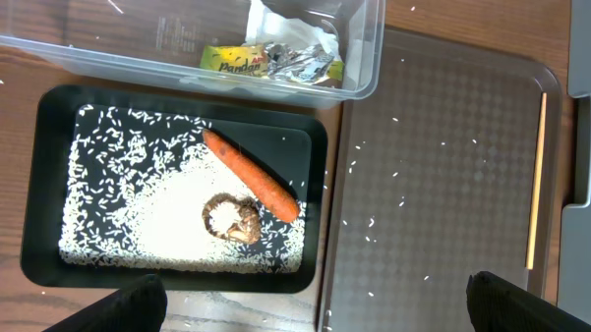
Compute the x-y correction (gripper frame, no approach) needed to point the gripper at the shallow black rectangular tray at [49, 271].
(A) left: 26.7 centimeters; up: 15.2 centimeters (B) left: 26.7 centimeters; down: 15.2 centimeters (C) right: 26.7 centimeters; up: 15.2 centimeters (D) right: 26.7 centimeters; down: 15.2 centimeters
(B)
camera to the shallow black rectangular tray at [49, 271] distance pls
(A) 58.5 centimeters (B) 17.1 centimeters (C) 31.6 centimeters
(C)
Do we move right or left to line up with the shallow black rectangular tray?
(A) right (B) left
(B)
